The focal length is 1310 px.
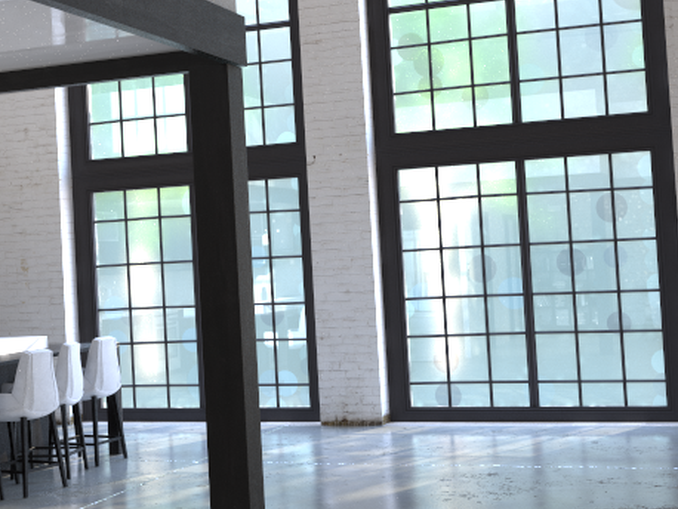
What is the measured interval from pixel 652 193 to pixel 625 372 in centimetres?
148

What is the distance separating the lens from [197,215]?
4887mm

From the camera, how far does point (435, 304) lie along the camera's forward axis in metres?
11.6

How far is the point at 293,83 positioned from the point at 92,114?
6.86ft

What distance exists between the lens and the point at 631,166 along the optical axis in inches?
437

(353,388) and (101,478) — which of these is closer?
(101,478)

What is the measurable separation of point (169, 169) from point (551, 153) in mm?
3491

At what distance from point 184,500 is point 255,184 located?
4503mm

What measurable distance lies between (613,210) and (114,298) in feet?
15.3

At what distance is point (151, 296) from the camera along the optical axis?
12.4 metres

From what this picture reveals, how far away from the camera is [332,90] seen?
11.5 meters

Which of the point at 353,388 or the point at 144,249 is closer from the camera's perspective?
the point at 353,388

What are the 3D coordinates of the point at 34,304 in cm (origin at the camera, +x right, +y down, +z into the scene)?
(-290, 48, 1236)

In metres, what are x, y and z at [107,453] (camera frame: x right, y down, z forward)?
(-1.82, 1.57, 10.26)

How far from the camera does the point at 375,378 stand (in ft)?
37.5

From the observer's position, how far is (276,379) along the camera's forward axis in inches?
472

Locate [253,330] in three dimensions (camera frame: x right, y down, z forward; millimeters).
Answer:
(-323, 288, 4973)

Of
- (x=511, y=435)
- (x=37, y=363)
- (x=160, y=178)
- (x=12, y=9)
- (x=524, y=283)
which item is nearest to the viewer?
(x=12, y=9)

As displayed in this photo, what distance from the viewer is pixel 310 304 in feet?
38.8

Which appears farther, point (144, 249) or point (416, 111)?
point (144, 249)

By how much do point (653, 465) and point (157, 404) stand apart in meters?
5.10

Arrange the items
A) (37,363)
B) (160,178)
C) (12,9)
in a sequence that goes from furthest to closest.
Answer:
(160,178) → (37,363) → (12,9)

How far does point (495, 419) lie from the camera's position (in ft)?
37.4
